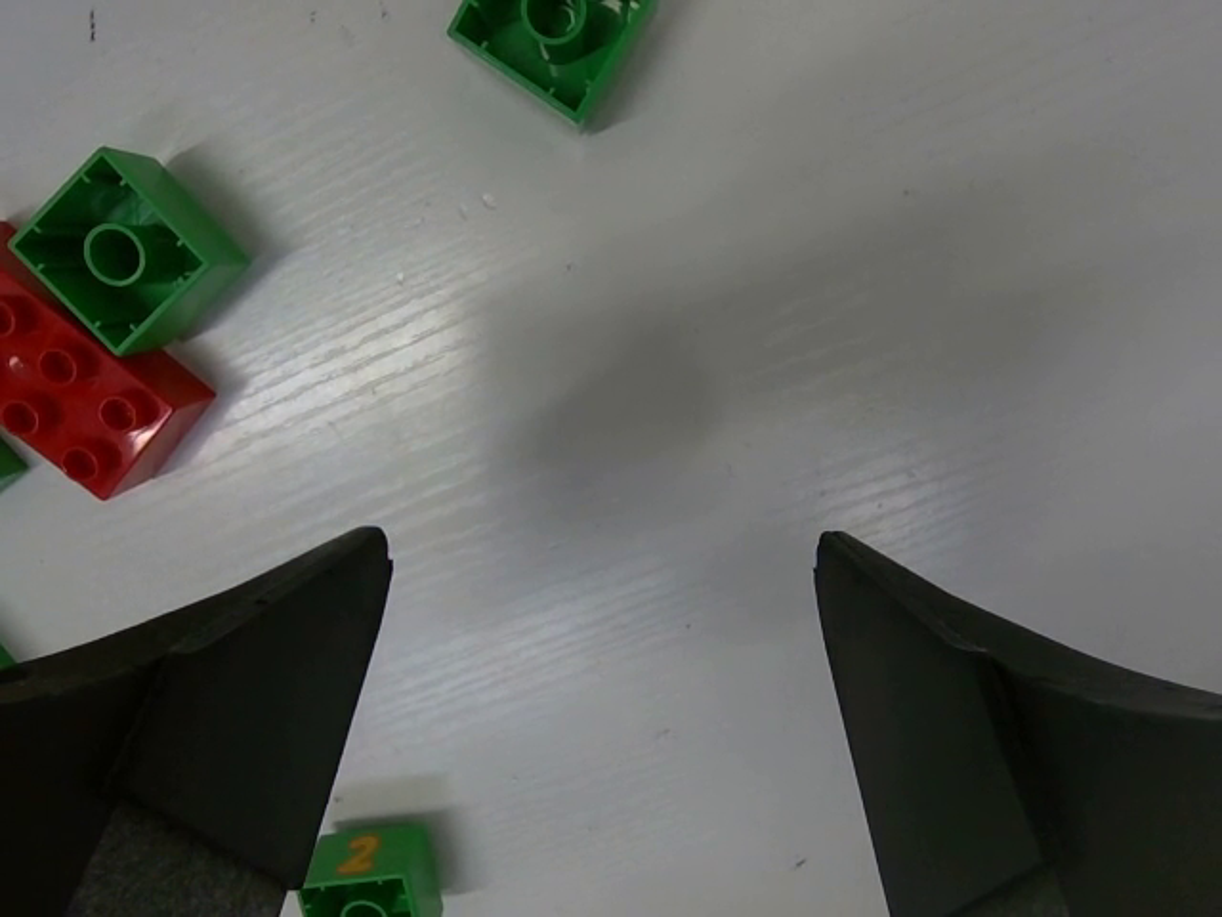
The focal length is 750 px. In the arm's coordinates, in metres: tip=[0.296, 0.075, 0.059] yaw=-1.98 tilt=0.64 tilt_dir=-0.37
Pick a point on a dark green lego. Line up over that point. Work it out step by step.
Dark green lego: at (375, 870)
Where the gripper would land: (613, 482)
Offset right in the picture ≈ -0.065 m
Offset up in the picture ≈ -0.104 m
Picture right, in the arm's axes = (cos(yaw), sin(yaw)) = (cos(-1.98), sin(-1.98)) = (-0.398, -0.917)
Picture up, in the arm's axes = (-sin(yaw), cos(yaw)) = (0.917, -0.398)
Move = offset right · picture right + offset up · picture up = -0.065 · (-0.398, -0.917) + (-0.104) · (0.917, -0.398) = (-0.069, 0.101) m
Target = tip + move = (0.296, 0.075) + (-0.069, 0.101) = (0.227, 0.176) m
Length of the move = √((-0.069)² + 0.101²) = 0.122 m
Lined up to begin with (within 0.02 m)? 0.122 ≥ 0.02, so no
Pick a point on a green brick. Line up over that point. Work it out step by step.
Green brick: at (125, 247)
Where the gripper would land: (613, 482)
Offset right in the picture ≈ -0.110 m
Offset up in the picture ≈ 0.059 m
Picture right, in the arm's axes = (cos(yaw), sin(yaw)) = (cos(-1.98), sin(-1.98)) = (-0.398, -0.917)
Picture up, in the arm's axes = (-sin(yaw), cos(yaw)) = (0.917, -0.398)
Move = offset right · picture right + offset up · picture up = -0.110 · (-0.398, -0.917) + 0.059 · (0.917, -0.398) = (0.098, 0.077) m
Target = tip + move = (0.296, 0.075) + (0.098, 0.077) = (0.394, 0.152) m
Length of the move = √(0.098² + 0.077²) = 0.125 m
Lined up to begin with (within 0.02 m)? 0.125 ≥ 0.02, so no
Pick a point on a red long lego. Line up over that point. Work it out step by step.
Red long lego: at (104, 415)
Where the gripper would land: (613, 482)
Offset right in the picture ≈ -0.115 m
Offset up in the picture ≈ 0.022 m
Picture right, in the arm's axes = (cos(yaw), sin(yaw)) = (cos(-1.98), sin(-1.98)) = (-0.398, -0.917)
Picture up, in the arm's axes = (-sin(yaw), cos(yaw)) = (0.917, -0.398)
Move = offset right · picture right + offset up · picture up = -0.115 · (-0.398, -0.917) + 0.022 · (0.917, -0.398) = (0.066, 0.097) m
Target = tip + move = (0.296, 0.075) + (0.066, 0.097) = (0.362, 0.172) m
Length of the move = √(0.066² + 0.097²) = 0.117 m
Lined up to begin with (within 0.02 m)? 0.117 ≥ 0.02, so no
